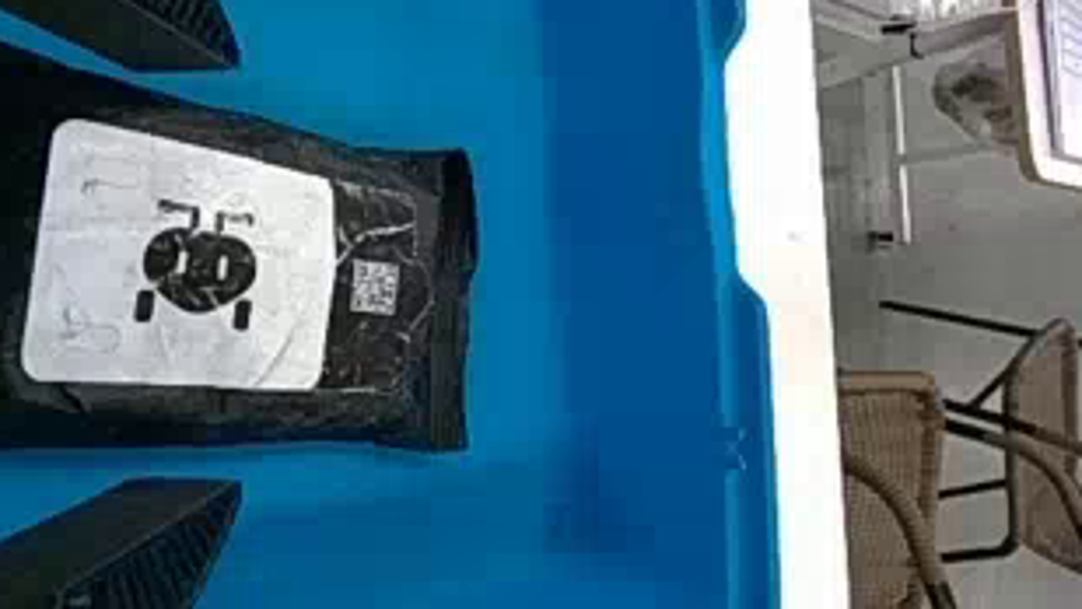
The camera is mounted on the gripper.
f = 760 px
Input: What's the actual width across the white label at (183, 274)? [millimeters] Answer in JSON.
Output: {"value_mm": 64}
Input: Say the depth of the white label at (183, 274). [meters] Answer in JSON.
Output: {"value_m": 0.170}
